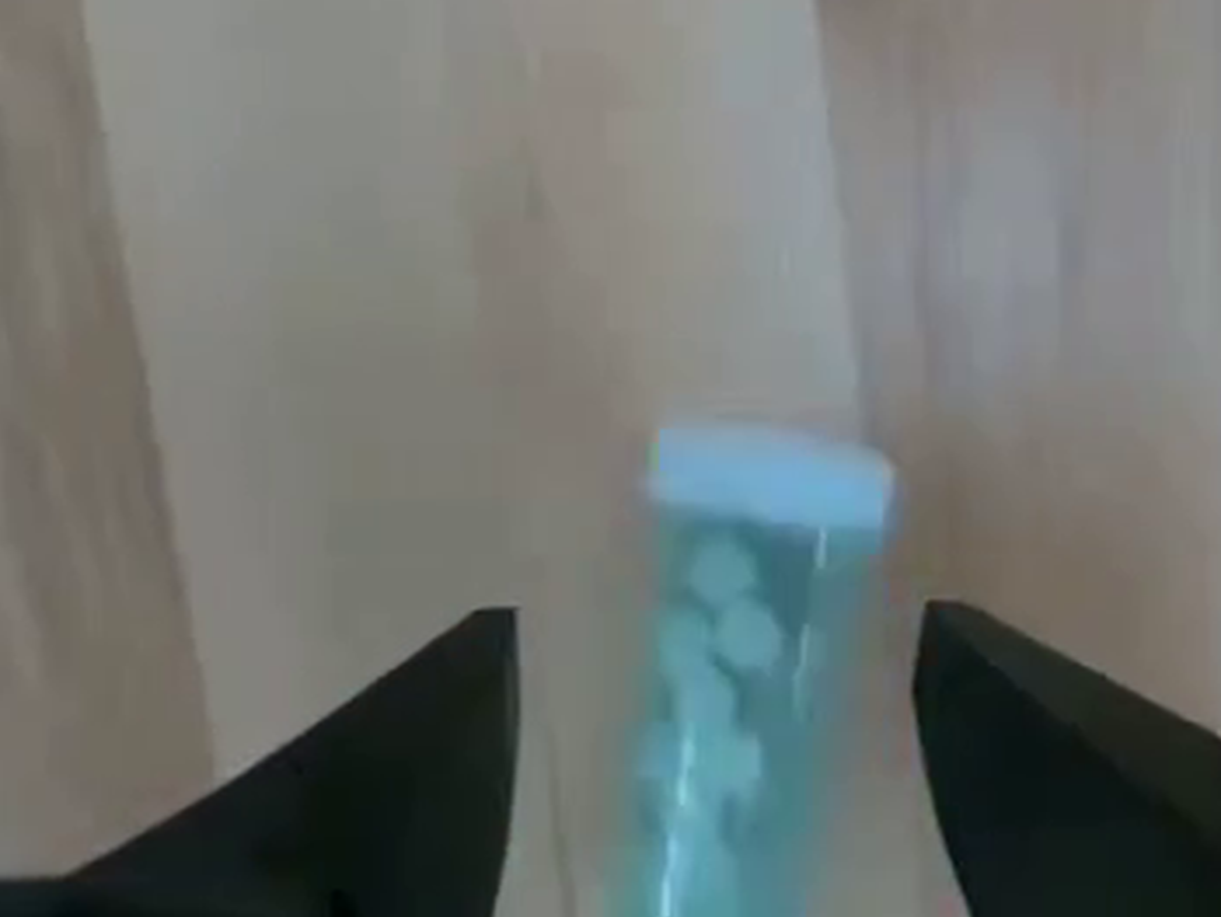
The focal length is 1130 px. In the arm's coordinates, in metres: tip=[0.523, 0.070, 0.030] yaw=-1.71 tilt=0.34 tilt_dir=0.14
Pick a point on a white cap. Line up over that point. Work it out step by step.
White cap: pixel (737, 472)
Going straight down, the gripper lands at: (729, 628)
Offset right in the image ≈ 0.002 m
Offset up in the image ≈ 0.017 m
Image right, in the arm's axes = (cos(yaw), sin(yaw)) = (cos(-1.71), sin(-1.71)) = (-0.139, -0.990)
Image up, in the arm's axes = (-sin(yaw), cos(yaw)) = (0.990, -0.139)
Move = offset right × image right + offset up × image up = 0.002 × (-0.139, -0.990) + 0.017 × (0.990, -0.139) = (0.017, -0.004) m
Goal = tip + move = (0.523, 0.070) + (0.017, -0.004) = (0.540, 0.066) m
Distance to move = √(0.017² + (-0.004)²) = 0.017 m
Lined up already (within 0.02 m)? 0.017 < 0.02, so yes
